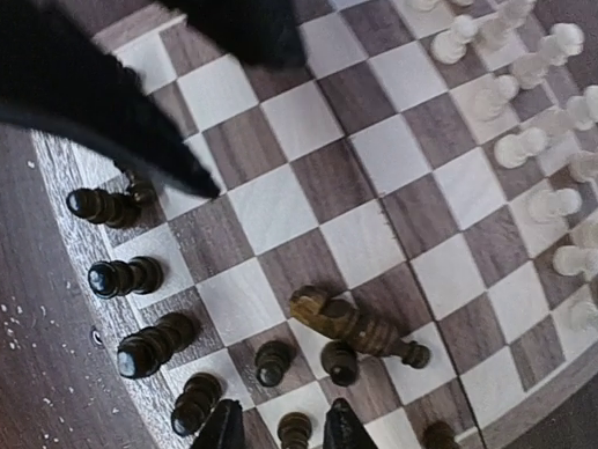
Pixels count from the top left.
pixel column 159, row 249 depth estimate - 6.6 inches
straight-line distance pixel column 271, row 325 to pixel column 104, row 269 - 3.0 inches
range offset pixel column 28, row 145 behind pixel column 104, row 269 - 2.9 inches
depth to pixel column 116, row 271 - 4.8 inches
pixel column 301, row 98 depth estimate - 6.8 inches
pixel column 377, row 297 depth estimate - 6.6 inches
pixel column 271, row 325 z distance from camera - 6.5 inches
